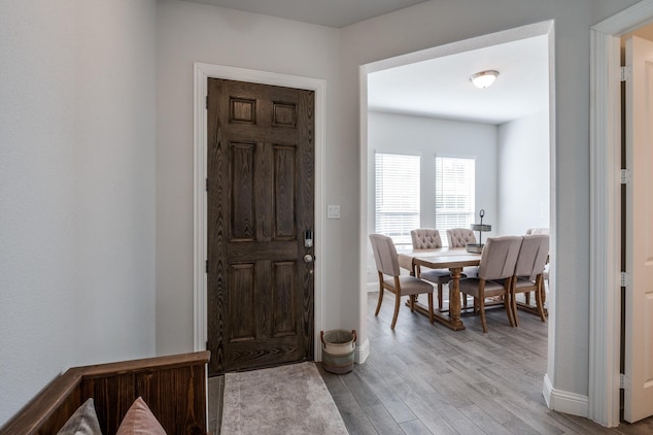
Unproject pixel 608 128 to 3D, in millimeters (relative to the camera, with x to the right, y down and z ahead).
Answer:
(1651, -523, 1846)

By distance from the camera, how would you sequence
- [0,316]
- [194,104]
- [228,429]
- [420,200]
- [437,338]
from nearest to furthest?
1. [0,316]
2. [228,429]
3. [194,104]
4. [437,338]
5. [420,200]

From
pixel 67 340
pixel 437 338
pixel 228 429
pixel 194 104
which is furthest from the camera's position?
pixel 437 338

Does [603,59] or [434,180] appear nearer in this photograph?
[603,59]

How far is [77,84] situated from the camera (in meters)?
1.19

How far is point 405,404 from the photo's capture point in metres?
2.10

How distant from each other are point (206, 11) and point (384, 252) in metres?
2.82

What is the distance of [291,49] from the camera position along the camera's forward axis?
2.62 m

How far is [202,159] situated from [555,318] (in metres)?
2.68

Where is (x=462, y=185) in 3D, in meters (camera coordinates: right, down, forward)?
(2.57, -0.61, 5.92)

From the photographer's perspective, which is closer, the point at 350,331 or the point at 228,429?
the point at 228,429

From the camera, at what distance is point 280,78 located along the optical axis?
101 inches

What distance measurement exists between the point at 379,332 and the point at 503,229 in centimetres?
406

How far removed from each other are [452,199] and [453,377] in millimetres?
3981

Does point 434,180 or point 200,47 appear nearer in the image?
point 200,47

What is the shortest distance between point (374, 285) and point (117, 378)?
14.3 ft

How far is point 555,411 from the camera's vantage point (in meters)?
2.01

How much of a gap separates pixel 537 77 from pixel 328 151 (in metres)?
3.11

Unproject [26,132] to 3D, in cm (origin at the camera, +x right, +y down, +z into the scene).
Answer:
(-84, -24, 88)

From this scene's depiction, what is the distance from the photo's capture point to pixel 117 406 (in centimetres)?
111

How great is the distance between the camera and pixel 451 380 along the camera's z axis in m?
2.40

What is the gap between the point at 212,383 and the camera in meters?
2.33

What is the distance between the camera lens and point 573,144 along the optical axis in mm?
1965
